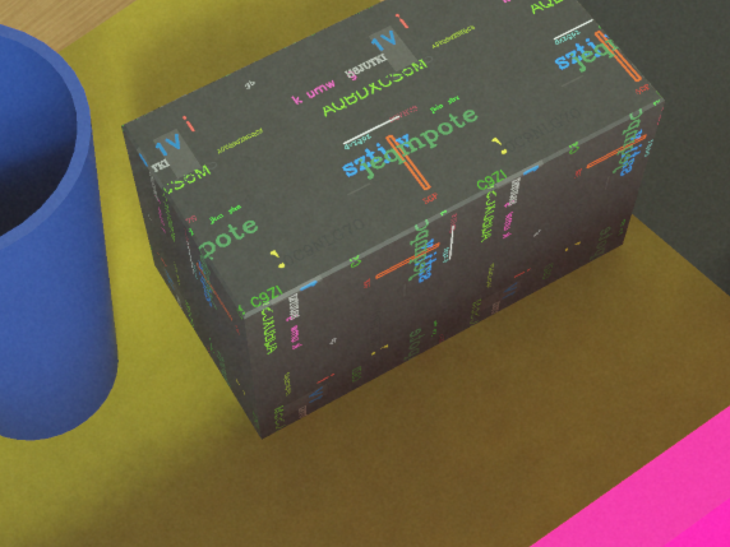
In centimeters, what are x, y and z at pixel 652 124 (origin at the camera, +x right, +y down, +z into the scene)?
(7.3, -3.8, 38.4)

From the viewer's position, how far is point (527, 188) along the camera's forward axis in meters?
0.374

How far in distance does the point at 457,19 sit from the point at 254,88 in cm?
5.7

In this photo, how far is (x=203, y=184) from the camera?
14.33 inches

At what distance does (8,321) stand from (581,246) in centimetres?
16.7

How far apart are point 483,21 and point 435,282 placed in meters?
0.069

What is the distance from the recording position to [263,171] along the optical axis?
36.6cm

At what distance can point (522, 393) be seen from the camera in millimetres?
415

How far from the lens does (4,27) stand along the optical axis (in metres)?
0.337

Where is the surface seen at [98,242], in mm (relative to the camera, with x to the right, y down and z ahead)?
(-63, -7, 353)

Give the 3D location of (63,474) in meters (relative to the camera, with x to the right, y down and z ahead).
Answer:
(-0.082, 0.055, 0.403)

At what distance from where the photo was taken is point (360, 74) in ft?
1.248

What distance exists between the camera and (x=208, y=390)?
1.363 ft

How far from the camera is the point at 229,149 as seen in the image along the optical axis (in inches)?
14.53

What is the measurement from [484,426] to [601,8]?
154 millimetres

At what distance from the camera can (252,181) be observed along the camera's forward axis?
36.4 cm

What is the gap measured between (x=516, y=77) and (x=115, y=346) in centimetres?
13.1
